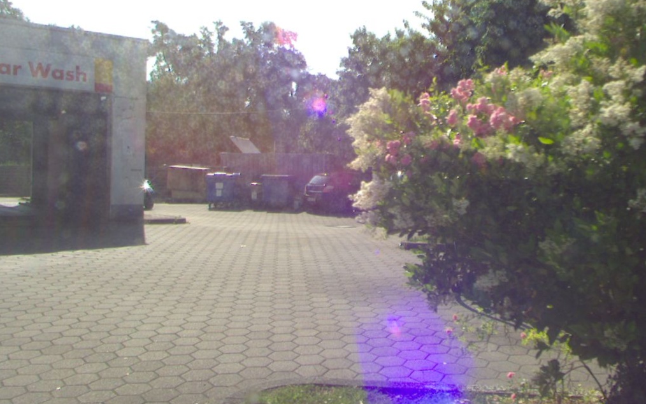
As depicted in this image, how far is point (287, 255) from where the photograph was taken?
31.2 feet

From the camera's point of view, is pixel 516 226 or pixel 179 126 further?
pixel 179 126

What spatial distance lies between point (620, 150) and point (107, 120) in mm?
17715

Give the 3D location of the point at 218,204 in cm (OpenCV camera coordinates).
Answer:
(-405, 6, 2455)

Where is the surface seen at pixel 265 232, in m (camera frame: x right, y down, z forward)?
(-1.16, 0.59, 12.97)

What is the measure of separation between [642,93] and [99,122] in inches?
729

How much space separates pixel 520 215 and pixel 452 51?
24273 mm

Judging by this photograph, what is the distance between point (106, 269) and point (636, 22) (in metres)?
7.27

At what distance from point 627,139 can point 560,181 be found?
0.26 m

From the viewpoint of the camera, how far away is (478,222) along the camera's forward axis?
262 centimetres

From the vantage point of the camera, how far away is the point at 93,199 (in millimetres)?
17090

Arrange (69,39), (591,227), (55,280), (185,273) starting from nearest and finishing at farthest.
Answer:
1. (591,227)
2. (55,280)
3. (185,273)
4. (69,39)

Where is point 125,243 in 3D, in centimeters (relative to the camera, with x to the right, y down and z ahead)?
(-327, 65, 1054)

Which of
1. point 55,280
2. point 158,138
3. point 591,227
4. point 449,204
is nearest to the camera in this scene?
point 591,227

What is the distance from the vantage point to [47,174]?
25.2m

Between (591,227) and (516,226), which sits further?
(516,226)

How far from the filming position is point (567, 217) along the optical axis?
2.21 m

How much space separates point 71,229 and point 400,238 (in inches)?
253

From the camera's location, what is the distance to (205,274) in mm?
7994

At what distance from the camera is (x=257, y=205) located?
79.4 feet

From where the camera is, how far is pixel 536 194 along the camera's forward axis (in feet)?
7.77

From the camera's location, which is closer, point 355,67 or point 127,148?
point 127,148

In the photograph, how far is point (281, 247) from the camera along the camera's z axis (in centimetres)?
1044
